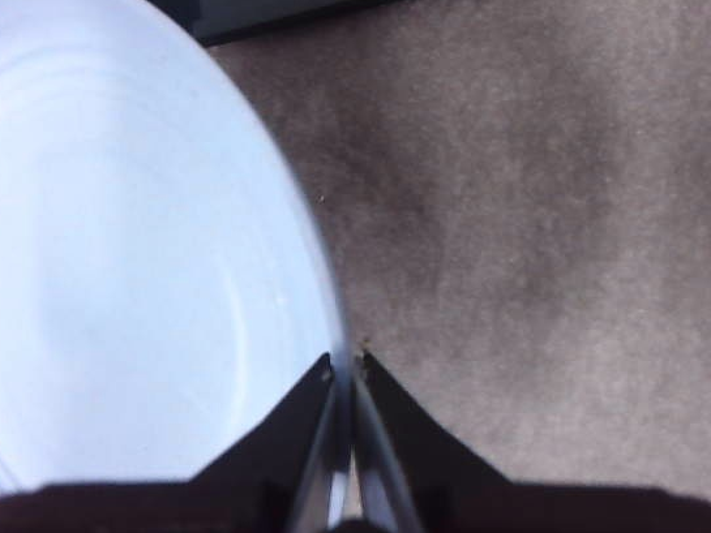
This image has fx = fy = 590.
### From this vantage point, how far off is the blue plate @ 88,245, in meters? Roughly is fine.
About 0.18 m from the camera.

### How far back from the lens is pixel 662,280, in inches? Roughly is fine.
Approximately 7 in.

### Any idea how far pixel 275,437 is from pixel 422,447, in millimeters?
Estimated: 23 mm.

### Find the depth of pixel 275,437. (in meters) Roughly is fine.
I'd estimate 0.09 m.

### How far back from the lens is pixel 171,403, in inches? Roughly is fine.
About 7 in.

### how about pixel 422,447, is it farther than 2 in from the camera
yes

